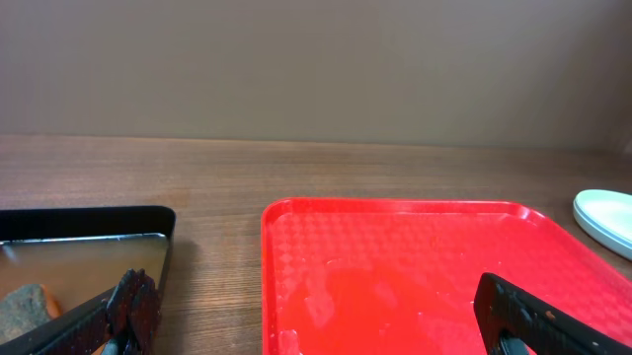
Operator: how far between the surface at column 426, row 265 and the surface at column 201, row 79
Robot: 44.5 centimeters.
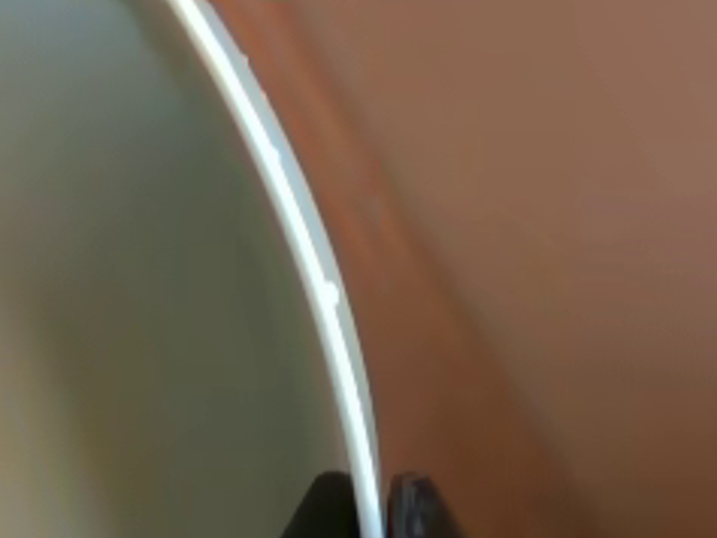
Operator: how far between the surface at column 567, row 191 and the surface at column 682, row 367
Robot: 16.9 centimeters.
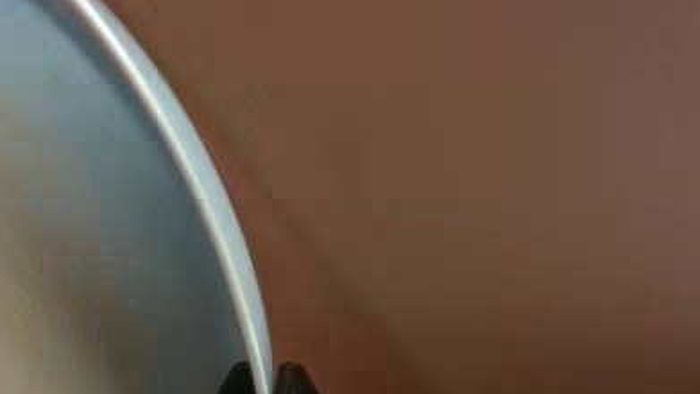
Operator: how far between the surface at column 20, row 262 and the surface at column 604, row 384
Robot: 67.3 centimeters.
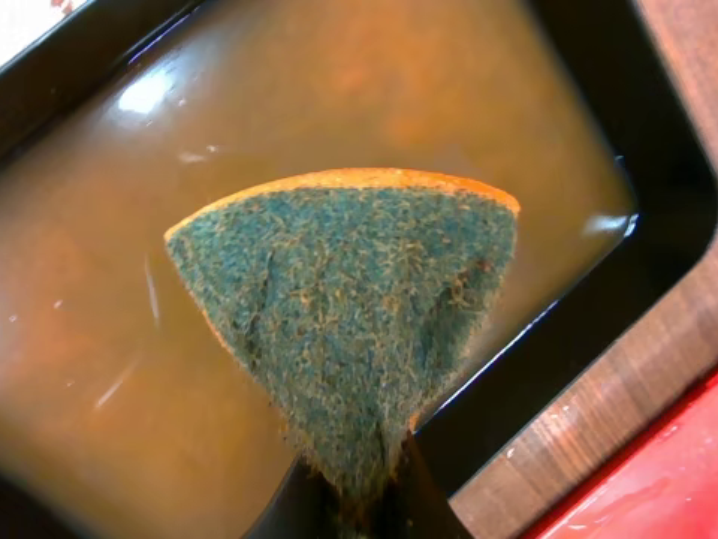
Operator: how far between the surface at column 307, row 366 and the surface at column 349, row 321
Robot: 0.9 centimeters.
